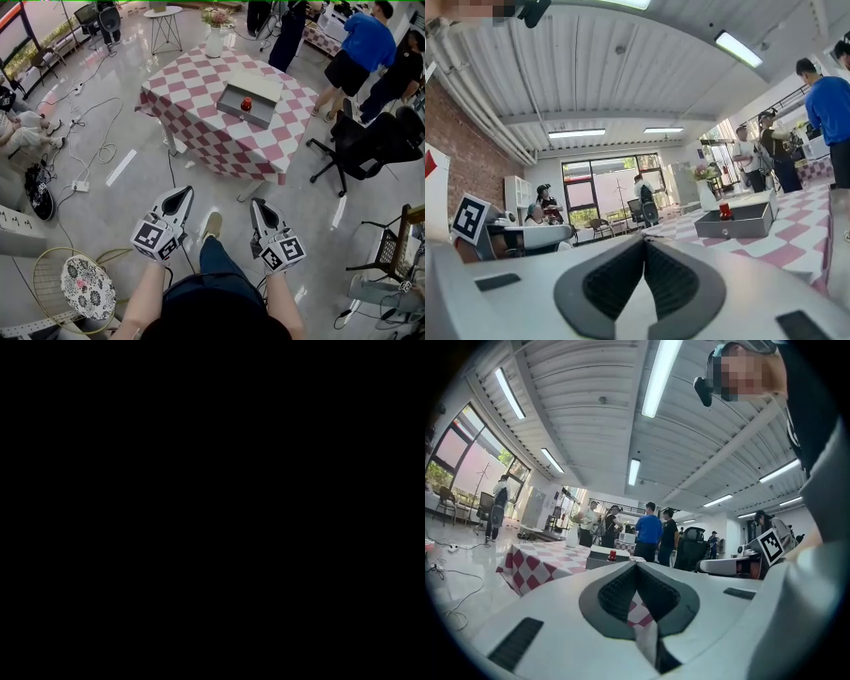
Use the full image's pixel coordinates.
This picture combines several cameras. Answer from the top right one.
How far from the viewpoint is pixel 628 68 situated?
1975 mm

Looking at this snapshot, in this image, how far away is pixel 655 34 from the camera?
4.749 ft

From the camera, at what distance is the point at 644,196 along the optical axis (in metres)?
3.36

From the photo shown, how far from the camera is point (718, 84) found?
8.412ft

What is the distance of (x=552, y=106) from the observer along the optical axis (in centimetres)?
236.7

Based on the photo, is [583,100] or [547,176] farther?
[547,176]

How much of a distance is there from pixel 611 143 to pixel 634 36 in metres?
3.57

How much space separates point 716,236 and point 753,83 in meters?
4.04

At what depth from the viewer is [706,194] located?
85.2cm

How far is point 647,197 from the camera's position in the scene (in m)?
3.35

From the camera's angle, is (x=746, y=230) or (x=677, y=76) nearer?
(x=746, y=230)

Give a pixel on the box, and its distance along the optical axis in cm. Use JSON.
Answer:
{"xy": [736, 226], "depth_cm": 34.6}

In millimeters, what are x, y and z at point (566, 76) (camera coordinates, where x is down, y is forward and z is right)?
(-1443, 1822, -1126)

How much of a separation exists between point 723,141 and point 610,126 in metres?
4.57

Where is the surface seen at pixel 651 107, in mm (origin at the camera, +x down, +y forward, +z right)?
(-1485, 3164, 330)

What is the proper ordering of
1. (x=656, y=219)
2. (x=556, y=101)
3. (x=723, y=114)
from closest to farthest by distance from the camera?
(x=556, y=101)
(x=656, y=219)
(x=723, y=114)

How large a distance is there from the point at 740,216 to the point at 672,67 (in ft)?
8.38

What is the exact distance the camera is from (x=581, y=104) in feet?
8.32
